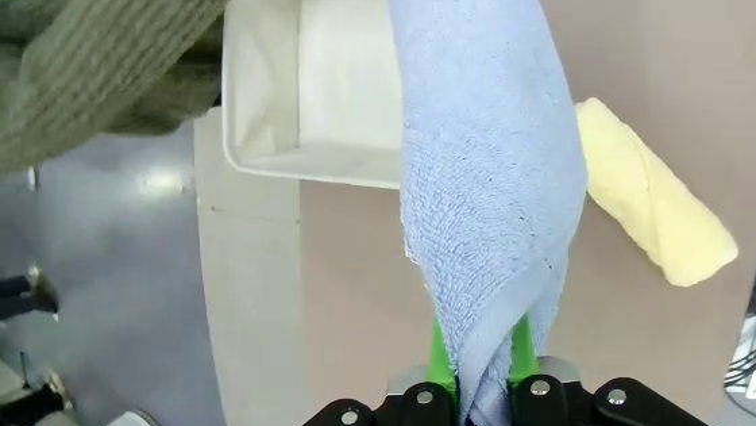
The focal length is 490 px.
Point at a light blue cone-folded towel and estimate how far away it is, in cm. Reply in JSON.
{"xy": [482, 187], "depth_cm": 13.6}
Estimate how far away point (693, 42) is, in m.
0.470
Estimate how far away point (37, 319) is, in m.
2.706
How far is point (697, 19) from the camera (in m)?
0.463
